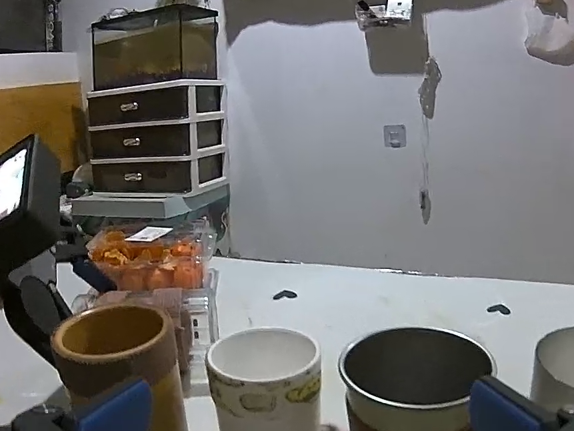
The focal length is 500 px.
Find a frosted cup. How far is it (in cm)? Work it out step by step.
Pixel: (265, 373)
Edge pixels: (218, 423), (319, 407)
Size in the image = sqrt((319 - 218)^2 + (423 - 407)^2) = 102 px
Real size: about 5.8 cm
Depth = focal length * real size / size in the image = 500 * 5.8 / 102 = 28.4 cm
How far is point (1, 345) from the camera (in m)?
0.480
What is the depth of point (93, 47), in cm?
119.1
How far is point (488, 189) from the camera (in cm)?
116.9
